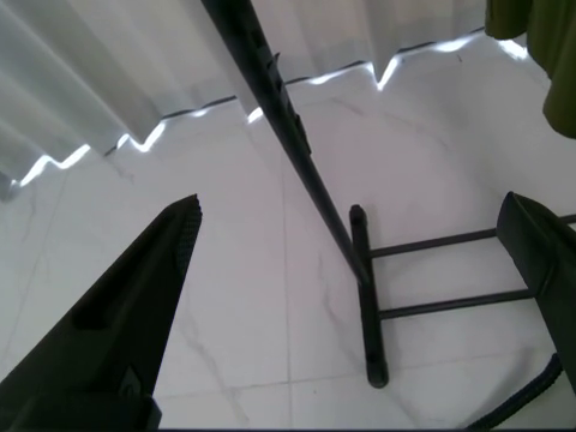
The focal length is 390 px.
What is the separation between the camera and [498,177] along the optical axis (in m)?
0.851

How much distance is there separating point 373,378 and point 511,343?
26.4 centimetres

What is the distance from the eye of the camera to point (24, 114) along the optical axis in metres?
1.184

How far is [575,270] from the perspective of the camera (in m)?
0.166

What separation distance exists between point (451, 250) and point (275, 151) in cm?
54.1

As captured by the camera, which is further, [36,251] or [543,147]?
[36,251]

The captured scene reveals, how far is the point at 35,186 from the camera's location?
1.371 meters

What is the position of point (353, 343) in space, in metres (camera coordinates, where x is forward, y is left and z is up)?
(0.782, -0.134, -0.259)

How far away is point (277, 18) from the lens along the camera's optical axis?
980 mm

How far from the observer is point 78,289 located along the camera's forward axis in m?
1.088

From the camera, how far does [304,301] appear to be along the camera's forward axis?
0.858 metres

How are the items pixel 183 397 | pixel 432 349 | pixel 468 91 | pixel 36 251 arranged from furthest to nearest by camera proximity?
1. pixel 36 251
2. pixel 468 91
3. pixel 183 397
4. pixel 432 349

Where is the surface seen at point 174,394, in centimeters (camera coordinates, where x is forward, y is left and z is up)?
(85.6, 24.1, -38.3)

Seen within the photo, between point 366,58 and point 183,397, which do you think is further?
point 366,58

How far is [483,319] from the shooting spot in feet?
2.377

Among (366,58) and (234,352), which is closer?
(234,352)

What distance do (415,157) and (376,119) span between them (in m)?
0.169

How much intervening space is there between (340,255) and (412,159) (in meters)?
0.305

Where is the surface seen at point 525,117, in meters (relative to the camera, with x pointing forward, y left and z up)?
(0.899, -0.574, 0.240)

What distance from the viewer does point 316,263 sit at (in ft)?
2.931

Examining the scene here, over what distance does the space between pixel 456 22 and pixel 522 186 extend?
489 mm

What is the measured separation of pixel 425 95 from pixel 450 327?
61.8 cm

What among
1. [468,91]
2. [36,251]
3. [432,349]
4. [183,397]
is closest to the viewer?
[432,349]
